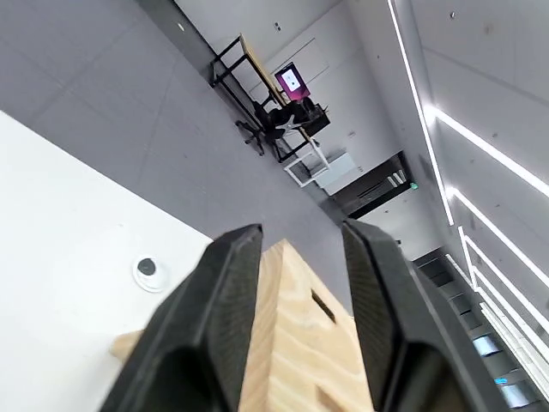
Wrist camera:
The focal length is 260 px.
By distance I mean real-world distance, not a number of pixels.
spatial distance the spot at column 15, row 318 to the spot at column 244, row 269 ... 30.4 centimeters.
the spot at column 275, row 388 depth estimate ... 15.3 centimeters.
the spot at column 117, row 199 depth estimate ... 41.5 centimeters.
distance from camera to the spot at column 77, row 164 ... 38.5 centimeters.
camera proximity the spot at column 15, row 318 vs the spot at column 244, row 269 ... The spot at column 244, row 269.
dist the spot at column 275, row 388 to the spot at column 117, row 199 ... 39.7 centimeters.
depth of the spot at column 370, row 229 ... 8.1 centimeters.
